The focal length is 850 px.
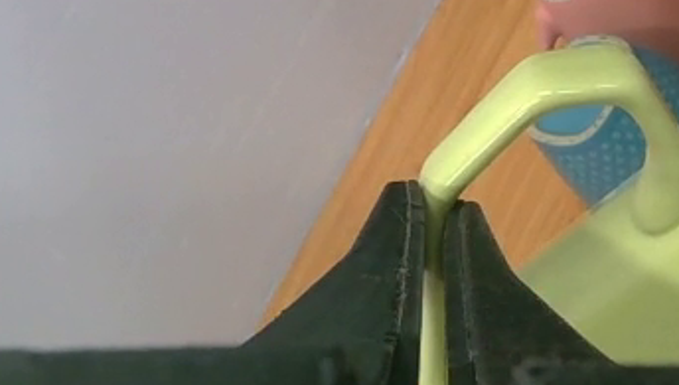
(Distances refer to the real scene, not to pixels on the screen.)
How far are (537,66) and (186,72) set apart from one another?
0.52m

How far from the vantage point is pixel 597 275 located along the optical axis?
14.9cm

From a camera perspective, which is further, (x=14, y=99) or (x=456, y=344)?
(x=14, y=99)

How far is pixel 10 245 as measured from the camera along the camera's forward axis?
61.2 centimetres

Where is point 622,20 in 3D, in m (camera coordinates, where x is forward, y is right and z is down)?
(0.353, 0.123, -0.074)

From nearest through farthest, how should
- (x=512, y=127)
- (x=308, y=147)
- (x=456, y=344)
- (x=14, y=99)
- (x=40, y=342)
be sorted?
1. (x=456, y=344)
2. (x=512, y=127)
3. (x=14, y=99)
4. (x=40, y=342)
5. (x=308, y=147)

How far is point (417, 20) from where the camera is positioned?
689 millimetres

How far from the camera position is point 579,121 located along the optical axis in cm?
31.9

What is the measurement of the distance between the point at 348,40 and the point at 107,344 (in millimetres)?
286

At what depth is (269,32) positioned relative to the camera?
645 millimetres

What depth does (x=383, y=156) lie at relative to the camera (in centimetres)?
65.0

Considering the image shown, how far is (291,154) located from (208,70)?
9.3cm

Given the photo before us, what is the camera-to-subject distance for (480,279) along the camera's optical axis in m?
0.10

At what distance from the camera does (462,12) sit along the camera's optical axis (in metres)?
0.65

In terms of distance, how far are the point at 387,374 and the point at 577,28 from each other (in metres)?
0.32

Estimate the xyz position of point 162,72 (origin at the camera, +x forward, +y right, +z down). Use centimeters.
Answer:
(62.3, -12.4, -8.7)

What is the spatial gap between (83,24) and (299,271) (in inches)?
9.41

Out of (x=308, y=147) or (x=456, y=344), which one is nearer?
(x=456, y=344)

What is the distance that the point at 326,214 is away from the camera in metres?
0.68

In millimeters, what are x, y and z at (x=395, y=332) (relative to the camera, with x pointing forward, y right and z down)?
(87, 6, 14)

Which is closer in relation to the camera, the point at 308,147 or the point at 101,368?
the point at 101,368

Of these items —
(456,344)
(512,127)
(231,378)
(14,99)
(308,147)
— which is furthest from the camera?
(308,147)
